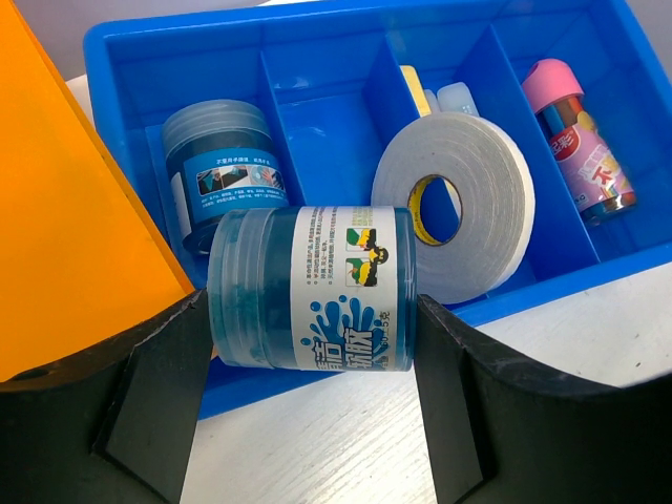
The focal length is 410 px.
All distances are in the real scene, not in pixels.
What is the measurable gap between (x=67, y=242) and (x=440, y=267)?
185 millimetres

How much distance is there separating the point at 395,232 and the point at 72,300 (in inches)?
4.80

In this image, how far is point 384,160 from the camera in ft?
0.871

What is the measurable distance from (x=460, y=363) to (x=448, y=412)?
0.017 metres

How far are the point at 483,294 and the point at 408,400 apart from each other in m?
0.085

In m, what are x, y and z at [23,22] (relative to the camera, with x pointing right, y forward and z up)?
(-0.140, 0.188, 0.107)

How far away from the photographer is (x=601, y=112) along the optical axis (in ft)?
0.995

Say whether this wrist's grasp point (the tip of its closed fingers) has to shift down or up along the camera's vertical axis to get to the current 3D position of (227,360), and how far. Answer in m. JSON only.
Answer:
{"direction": "down", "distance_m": 0.021}

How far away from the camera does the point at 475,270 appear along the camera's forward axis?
0.722 ft

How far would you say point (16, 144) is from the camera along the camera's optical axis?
0.168m

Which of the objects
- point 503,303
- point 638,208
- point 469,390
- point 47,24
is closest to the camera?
point 469,390

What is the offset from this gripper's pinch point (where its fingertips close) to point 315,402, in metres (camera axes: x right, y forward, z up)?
(-0.002, 0.106, -0.074)

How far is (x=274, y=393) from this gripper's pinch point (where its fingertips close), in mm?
54

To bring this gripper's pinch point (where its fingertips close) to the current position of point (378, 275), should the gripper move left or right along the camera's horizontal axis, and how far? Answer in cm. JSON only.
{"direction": "right", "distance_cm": 2.1}

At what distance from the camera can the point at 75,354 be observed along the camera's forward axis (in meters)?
0.090

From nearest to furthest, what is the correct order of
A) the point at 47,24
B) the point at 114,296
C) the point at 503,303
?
the point at 114,296, the point at 503,303, the point at 47,24

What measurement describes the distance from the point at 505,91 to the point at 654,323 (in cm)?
21.0

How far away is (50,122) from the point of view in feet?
0.558

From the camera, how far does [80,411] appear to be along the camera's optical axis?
68 mm

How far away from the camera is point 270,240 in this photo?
138 millimetres

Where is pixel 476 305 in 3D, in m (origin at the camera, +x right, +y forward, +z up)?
(0.071, 0.198, -0.024)

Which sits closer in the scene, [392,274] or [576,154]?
[392,274]

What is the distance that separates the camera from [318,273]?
131mm

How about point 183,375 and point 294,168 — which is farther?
point 294,168

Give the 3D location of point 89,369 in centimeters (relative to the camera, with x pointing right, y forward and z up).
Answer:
(-4.6, 7.9, -2.2)

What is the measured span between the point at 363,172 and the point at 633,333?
0.236 m
